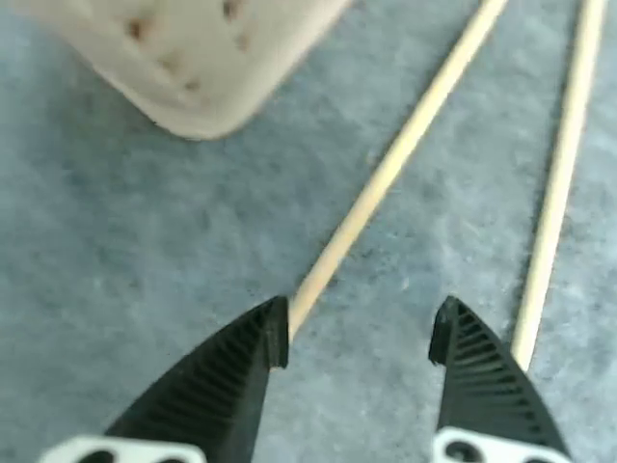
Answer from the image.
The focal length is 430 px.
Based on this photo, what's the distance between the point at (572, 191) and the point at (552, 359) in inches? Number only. 2.0
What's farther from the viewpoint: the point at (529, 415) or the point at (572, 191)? point at (572, 191)
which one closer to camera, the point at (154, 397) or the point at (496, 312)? point at (154, 397)
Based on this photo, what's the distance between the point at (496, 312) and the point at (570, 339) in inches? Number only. 0.9
